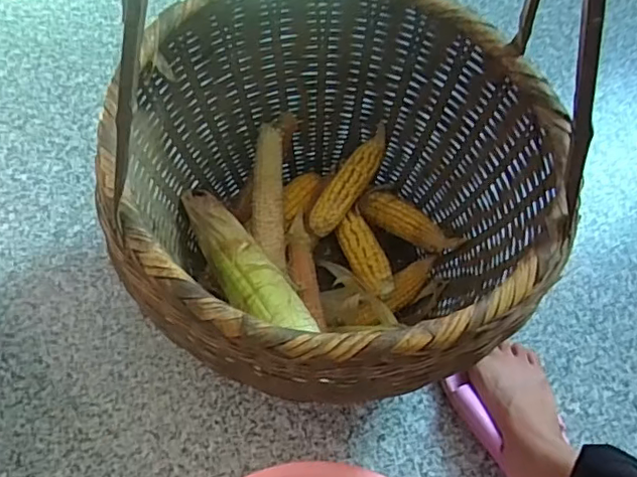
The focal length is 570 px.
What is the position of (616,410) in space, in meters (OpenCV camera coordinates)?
(0.353, 0.204, 0.679)

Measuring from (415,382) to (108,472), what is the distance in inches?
15.40

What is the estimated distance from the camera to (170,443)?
638 mm

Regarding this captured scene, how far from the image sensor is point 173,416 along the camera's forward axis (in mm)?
651

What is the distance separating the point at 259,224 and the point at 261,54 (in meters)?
0.191

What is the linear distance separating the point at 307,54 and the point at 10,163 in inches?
17.66

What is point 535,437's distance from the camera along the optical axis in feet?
1.886

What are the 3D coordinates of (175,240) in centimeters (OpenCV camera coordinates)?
(-16.1, 0.2, 64.6)

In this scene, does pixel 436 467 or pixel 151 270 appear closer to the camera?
pixel 151 270

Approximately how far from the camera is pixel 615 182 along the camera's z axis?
810mm

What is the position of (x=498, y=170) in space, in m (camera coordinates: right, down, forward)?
(0.194, -0.073, 0.616)

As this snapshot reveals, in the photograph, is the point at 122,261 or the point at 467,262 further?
the point at 467,262

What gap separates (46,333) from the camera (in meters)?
0.687

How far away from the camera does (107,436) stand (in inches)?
25.18

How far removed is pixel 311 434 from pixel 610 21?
31.74 inches

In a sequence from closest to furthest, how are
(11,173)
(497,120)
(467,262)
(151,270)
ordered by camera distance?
1. (151,270)
2. (497,120)
3. (467,262)
4. (11,173)

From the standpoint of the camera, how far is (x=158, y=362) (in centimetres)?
67.8

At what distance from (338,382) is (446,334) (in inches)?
3.26

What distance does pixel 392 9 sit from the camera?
58.5cm

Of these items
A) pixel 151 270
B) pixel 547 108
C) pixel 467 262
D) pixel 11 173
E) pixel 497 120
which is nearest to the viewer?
pixel 151 270

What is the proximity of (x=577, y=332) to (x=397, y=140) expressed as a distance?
0.330 m

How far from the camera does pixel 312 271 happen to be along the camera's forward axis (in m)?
0.656
